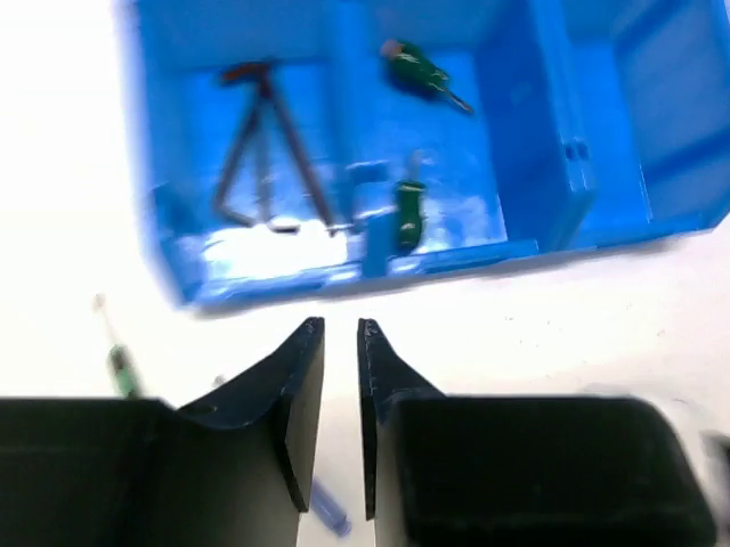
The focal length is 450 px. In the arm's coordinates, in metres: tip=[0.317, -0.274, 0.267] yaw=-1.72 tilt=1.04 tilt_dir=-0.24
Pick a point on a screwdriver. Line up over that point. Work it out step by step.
Screwdriver: at (122, 370)
Spot straight below the gripper: (309, 337)
Offset right in the picture ≈ -0.155 m
Offset up in the picture ≈ -0.029 m
Picture right, in the arm's axes = (cos(yaw), sin(yaw)) = (cos(-1.72), sin(-1.72)) = (-0.149, -0.989)
Picture up, in the arm's axes = (-sin(yaw), cos(yaw)) = (0.989, -0.149)
Move = offset right × picture right + offset up × picture up = -0.155 × (-0.149, -0.989) + (-0.029) × (0.989, -0.149) = (-0.006, 0.158) m
Goal = tip + move = (0.317, -0.274) + (-0.006, 0.158) = (0.311, -0.116) m
Distance to move = √((-0.006)² + 0.158²) = 0.158 m
Lined up before moving (within 0.02 m)? 0.158 ≥ 0.02, so no
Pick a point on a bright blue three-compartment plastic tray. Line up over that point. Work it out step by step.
Bright blue three-compartment plastic tray: at (647, 177)
Spot straight below the gripper: (309, 337)
Offset right in the picture ≈ 0.325 m
Offset up in the picture ≈ 0.157 m
Picture right, in the arm's axes = (cos(yaw), sin(yaw)) = (cos(-1.72), sin(-1.72)) = (-0.149, -0.989)
Picture up, in the arm's axes = (-sin(yaw), cos(yaw)) = (0.989, -0.149)
Move = offset right × picture right + offset up × picture up = 0.325 × (-0.149, -0.989) + 0.157 × (0.989, -0.149) = (0.107, -0.345) m
Goal = tip + move = (0.317, -0.274) + (0.107, -0.345) = (0.424, -0.619) m
Distance to move = √(0.107² + (-0.345)²) = 0.361 m
Lined up before moving (within 0.02 m)? 0.361 ≥ 0.02, so no
